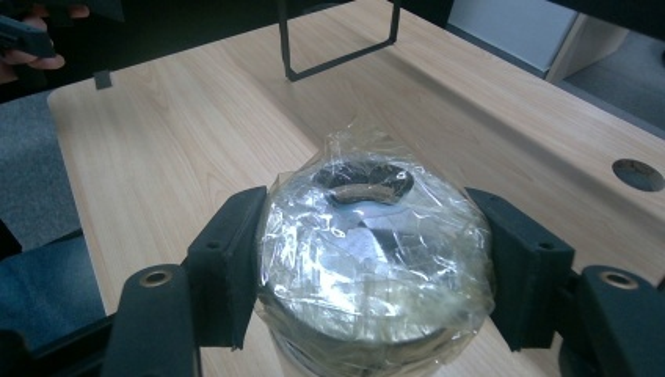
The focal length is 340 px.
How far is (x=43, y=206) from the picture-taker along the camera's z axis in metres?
1.147

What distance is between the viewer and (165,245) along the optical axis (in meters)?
0.399

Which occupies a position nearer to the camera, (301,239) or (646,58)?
(301,239)

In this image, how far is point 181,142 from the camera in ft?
1.707

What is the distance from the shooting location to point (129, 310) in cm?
5.7

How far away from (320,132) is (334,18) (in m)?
0.426

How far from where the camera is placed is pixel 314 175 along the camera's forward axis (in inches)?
3.96

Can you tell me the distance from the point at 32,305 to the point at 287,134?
1.222 feet

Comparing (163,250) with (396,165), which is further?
(163,250)

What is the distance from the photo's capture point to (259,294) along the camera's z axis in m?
0.081

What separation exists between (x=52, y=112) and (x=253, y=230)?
0.683 m

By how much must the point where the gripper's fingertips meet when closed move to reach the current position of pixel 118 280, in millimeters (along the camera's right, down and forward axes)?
(-242, 93, 258)

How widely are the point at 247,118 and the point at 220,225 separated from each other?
1.651 feet

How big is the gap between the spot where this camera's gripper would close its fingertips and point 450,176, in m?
0.383

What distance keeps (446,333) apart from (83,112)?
2.263 feet

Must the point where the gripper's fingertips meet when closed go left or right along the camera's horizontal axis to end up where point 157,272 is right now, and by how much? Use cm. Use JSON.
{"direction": "left", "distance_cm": 4.3}

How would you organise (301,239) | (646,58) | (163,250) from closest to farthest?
(301,239) → (163,250) → (646,58)

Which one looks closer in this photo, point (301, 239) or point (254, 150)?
point (301, 239)

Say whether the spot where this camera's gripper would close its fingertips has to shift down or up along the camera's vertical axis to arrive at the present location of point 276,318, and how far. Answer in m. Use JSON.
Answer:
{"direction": "down", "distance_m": 0.023}

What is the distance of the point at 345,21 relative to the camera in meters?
0.795

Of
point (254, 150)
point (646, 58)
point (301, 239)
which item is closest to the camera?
point (301, 239)

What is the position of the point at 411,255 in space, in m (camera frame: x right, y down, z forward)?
(0.018, 0.015, 0.078)

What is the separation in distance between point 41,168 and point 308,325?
5.251 ft

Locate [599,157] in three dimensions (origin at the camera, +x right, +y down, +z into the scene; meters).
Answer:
(0.381, -0.044, 0.482)

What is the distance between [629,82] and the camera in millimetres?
1624

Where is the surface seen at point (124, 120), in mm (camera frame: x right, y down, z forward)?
(-340, -113, 557)

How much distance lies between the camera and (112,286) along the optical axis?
365 mm
